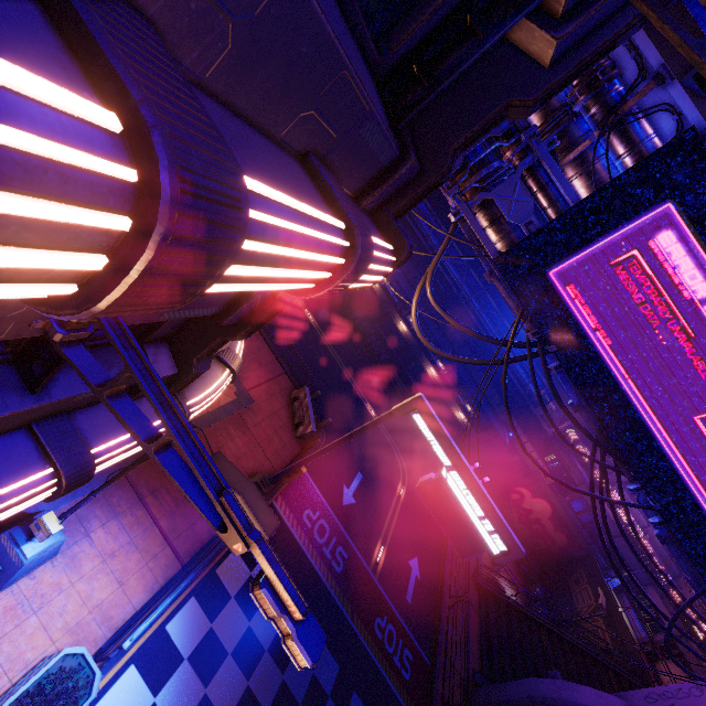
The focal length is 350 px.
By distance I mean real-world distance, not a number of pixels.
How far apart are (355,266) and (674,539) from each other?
48.3 ft

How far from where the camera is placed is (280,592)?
8.47ft

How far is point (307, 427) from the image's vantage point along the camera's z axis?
53.6 ft

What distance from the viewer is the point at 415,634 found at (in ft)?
52.5

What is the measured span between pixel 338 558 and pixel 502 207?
14188 mm

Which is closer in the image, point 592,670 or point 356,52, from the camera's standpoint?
point 356,52

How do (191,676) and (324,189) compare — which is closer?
(324,189)

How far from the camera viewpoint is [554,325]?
9.26 m

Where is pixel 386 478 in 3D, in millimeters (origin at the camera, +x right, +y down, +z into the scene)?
(2058, 7659, 21594)

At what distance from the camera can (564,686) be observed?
14828mm

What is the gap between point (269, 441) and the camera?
14.8 meters

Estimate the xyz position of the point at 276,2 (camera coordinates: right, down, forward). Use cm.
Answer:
(-34, -156, 158)

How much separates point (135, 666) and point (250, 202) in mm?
10788

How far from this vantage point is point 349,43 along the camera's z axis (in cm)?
231

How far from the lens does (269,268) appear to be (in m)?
1.94

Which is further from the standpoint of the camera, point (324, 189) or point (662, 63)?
point (662, 63)

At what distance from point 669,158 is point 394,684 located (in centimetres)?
1840

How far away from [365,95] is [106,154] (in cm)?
218

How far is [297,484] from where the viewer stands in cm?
1500

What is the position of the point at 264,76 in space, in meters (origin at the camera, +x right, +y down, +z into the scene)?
(-0.47, -1.47, 1.88)

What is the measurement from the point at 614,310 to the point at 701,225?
2.18m

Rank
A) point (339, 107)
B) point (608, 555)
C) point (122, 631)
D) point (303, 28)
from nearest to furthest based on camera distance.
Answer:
point (303, 28)
point (339, 107)
point (122, 631)
point (608, 555)

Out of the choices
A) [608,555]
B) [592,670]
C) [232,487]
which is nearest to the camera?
[232,487]
